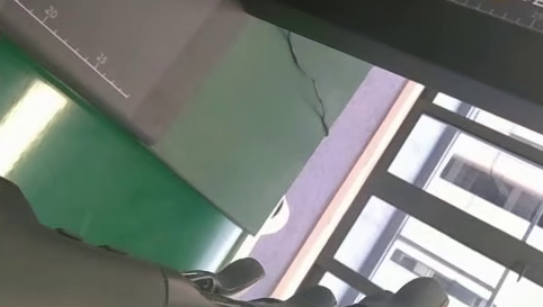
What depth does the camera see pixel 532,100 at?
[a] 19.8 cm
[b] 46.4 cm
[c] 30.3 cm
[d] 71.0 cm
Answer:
[c]
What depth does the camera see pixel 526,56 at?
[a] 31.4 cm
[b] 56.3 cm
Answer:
[a]
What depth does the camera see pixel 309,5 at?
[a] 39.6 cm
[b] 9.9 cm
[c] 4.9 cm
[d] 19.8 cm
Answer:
[a]
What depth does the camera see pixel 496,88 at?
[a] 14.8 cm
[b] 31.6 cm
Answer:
[b]
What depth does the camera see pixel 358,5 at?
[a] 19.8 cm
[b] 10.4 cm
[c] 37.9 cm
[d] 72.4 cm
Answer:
[c]
